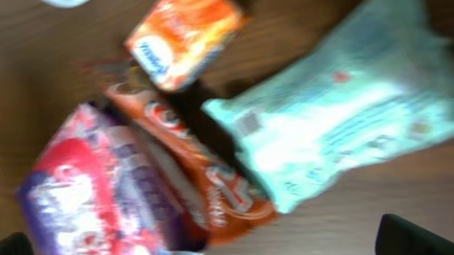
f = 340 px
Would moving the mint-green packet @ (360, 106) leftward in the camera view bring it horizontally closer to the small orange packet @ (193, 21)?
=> yes
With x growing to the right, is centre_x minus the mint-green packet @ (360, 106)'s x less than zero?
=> yes
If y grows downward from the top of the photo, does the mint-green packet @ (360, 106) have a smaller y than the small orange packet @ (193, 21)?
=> no
